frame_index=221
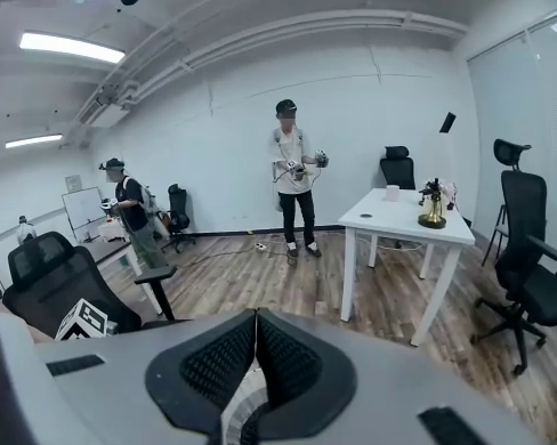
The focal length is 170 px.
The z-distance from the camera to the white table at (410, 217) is 0.76 m.
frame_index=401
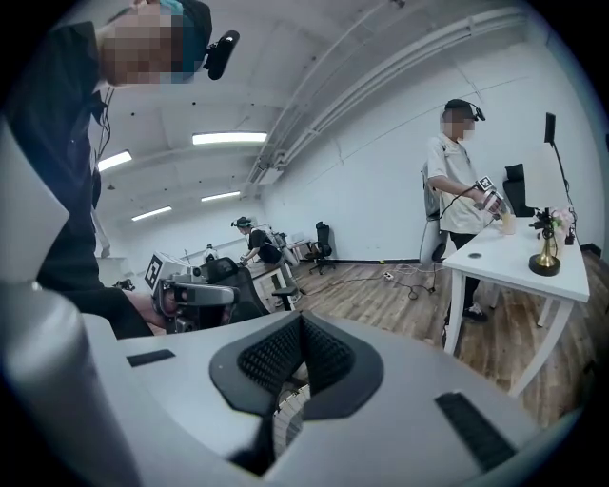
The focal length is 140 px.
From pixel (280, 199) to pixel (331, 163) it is 2.35 m.
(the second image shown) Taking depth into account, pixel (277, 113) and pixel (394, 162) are 2.43 m apart.
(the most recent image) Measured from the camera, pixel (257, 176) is 3.96 m away.
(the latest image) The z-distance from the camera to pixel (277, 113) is 2.33 m.
